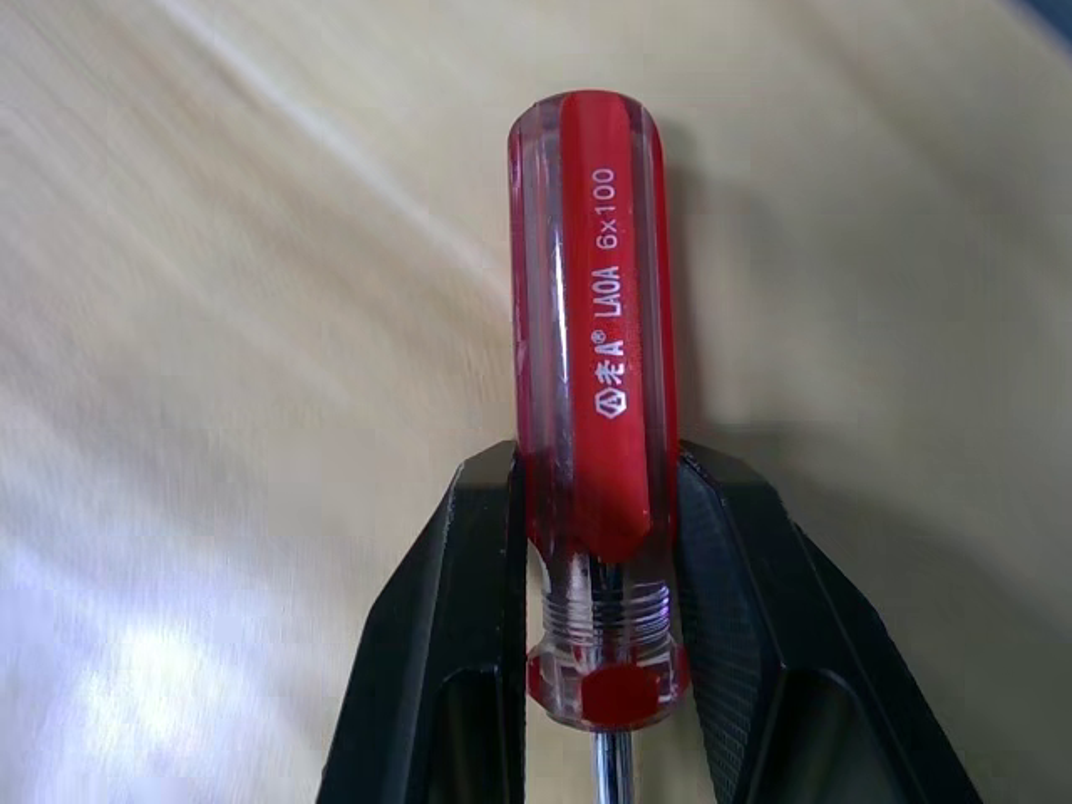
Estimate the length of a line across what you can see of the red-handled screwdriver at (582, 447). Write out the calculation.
True span ~ 2.2 cm
Endpoints: (516, 450), (679, 444)
Apparent span = sqrt((679 - 516)**2 + (450 - 444)**2) = 163 px
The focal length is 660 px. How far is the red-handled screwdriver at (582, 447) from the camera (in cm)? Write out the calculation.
Depth = focal length * true span / apparent span = 660 * 2.2 / 163 = 8.9 cm
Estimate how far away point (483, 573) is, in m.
0.069
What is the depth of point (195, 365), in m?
0.111
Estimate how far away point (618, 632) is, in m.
0.086
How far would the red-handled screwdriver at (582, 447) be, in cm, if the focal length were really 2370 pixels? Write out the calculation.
Depth = focal length * true span / apparent span = 2370 * 2.2 / 163 = 32.0 cm
